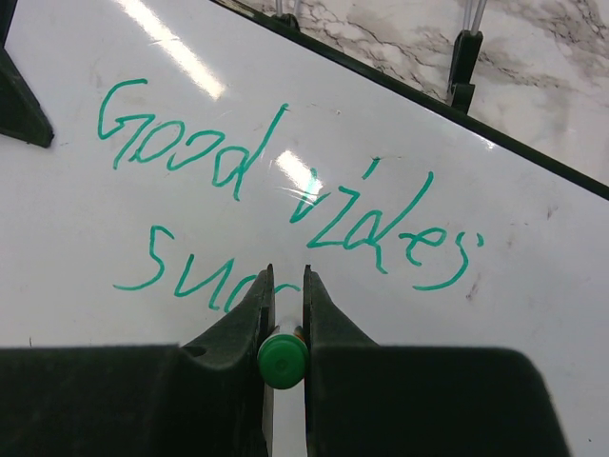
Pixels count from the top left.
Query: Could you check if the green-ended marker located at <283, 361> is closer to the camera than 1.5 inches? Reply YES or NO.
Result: NO
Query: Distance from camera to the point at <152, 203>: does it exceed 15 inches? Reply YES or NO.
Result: NO
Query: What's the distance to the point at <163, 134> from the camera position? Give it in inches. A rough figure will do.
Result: 8
